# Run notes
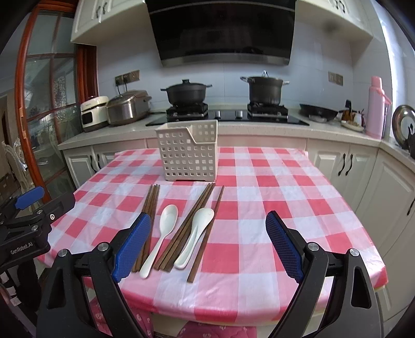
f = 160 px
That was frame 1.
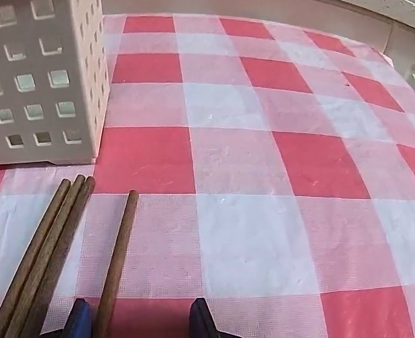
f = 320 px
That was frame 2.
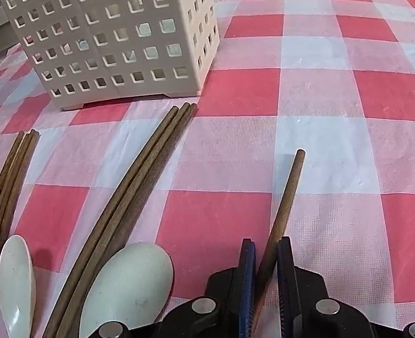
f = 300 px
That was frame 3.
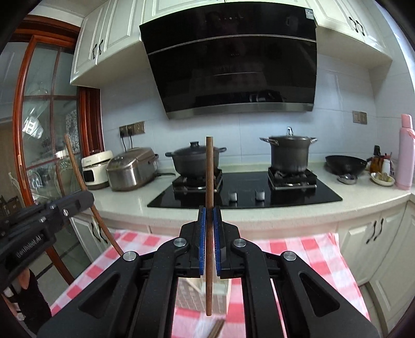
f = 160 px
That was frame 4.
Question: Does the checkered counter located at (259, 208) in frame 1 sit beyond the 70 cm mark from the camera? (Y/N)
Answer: N

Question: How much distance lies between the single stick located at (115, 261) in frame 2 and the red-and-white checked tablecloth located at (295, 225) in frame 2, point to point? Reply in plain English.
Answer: approx 9.3 cm

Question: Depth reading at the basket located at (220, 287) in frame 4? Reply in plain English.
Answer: Somewhere near 23.6 cm.

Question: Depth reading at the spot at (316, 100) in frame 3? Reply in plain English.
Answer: That's 18.5 cm.

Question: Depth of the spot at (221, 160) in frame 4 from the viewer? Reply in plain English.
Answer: The camera is 105.1 cm from the spot at (221, 160) in frame 4.

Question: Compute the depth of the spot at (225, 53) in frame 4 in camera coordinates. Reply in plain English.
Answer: Roughly 62.7 cm from the viewpoint.

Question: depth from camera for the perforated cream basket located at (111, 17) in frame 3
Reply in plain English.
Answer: It's roughly 16.8 cm from the lens.

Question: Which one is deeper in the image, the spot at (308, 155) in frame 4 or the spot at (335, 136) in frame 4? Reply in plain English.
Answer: the spot at (335, 136) in frame 4

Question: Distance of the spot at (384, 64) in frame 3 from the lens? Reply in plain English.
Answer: 19.9 cm.

